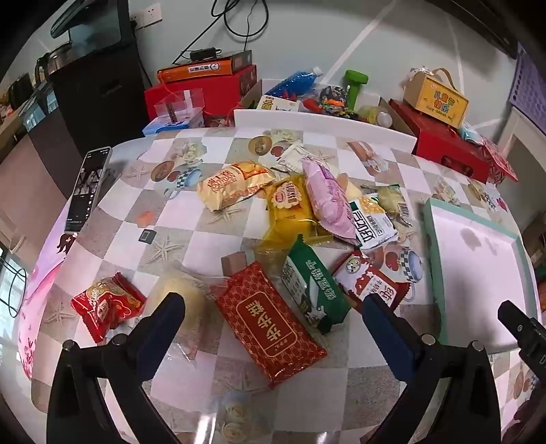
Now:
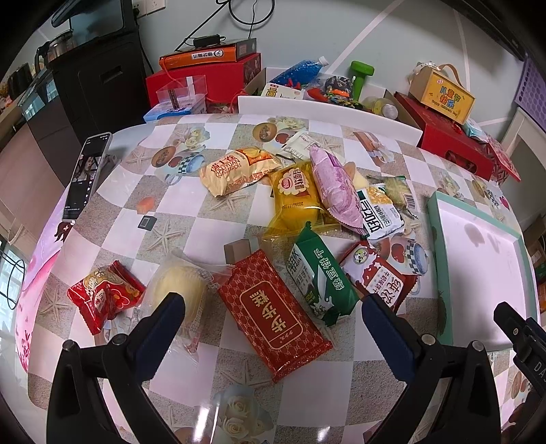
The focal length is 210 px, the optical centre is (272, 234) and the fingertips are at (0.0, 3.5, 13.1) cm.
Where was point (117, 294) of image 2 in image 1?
[119, 304]
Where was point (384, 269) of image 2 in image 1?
[377, 278]
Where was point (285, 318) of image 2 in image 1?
[280, 327]
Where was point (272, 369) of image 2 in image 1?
[268, 376]
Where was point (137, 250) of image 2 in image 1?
[138, 262]
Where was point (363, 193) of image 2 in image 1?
[356, 203]
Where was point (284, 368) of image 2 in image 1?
[279, 374]
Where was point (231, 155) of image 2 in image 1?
[227, 170]
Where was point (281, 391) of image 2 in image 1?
[277, 398]
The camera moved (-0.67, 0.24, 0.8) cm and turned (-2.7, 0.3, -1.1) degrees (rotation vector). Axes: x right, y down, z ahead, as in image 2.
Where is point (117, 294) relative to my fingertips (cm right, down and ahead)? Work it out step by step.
Match in image 1: (119, 304)
Lens distortion: too large to triangulate
Estimated depth ≈ 15.3 cm
Right of the camera ≈ -14.6 cm
Down from the camera ≈ 5.6 cm
Offset = (right, down, depth) - fingertips = (-14.6, 5.6, 15.3) - (0.0, 3.5, 13.1) = (-14.6, 2.1, 2.2) cm
Between the fingers? no
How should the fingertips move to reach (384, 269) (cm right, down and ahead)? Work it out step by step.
Match in image 1: (377, 278)
Lens distortion: too large to triangulate
Estimated depth ≈ 18.1 cm
Right of the camera ≈ 10.9 cm
Down from the camera ≈ 3.4 cm
Offset = (right, down, depth) - fingertips = (10.9, 3.4, 18.1) - (0.0, 3.5, 13.1) = (10.9, -0.1, 5.0) cm
Between the fingers? no
